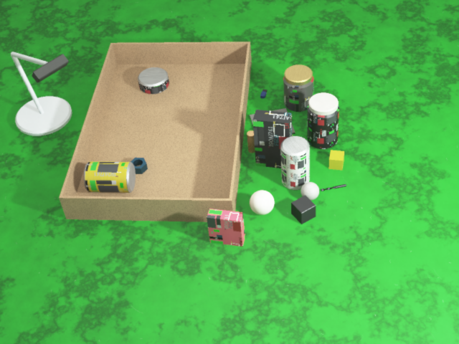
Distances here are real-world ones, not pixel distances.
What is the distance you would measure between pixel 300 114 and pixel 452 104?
398mm

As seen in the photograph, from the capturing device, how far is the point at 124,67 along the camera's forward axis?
216.6cm

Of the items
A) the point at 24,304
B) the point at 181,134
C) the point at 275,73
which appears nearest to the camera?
the point at 24,304

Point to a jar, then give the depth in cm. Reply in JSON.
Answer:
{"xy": [297, 87], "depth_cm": 191.6}

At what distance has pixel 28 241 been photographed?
5.676 ft

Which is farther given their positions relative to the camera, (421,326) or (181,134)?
(181,134)

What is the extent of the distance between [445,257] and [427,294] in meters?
0.109

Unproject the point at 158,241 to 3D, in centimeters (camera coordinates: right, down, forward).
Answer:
(-16.3, 15.9, 170.2)

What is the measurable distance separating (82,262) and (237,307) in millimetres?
373

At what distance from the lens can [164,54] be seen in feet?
7.014

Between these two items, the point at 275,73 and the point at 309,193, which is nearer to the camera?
the point at 309,193

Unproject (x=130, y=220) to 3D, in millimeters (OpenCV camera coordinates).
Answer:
(-233, 114, 1753)

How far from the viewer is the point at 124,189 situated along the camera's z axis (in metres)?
1.775

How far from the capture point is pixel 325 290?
1575 millimetres

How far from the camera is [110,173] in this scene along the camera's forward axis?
69.54 inches

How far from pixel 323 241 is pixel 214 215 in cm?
25.3

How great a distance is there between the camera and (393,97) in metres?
1.994

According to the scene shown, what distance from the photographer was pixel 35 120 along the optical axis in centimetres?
200.5
